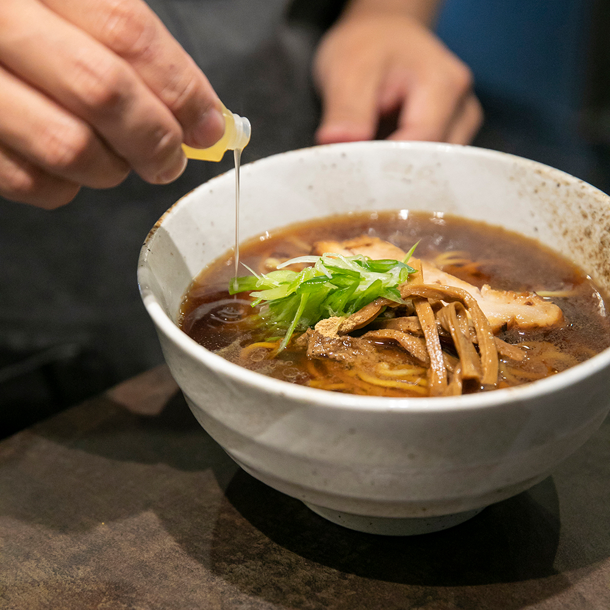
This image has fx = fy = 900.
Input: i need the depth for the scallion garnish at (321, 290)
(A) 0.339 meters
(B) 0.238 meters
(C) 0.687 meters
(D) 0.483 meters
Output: (A)
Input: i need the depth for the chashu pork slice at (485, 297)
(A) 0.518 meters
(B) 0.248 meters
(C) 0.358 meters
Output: (C)
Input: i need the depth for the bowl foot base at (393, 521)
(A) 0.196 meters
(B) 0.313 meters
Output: (B)
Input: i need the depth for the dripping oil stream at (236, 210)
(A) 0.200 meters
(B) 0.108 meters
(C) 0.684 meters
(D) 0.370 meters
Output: (D)
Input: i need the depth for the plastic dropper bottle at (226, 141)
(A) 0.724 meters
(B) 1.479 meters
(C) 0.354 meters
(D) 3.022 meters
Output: (C)
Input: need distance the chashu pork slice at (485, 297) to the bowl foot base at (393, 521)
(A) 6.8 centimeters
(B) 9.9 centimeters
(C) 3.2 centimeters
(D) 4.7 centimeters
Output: (B)
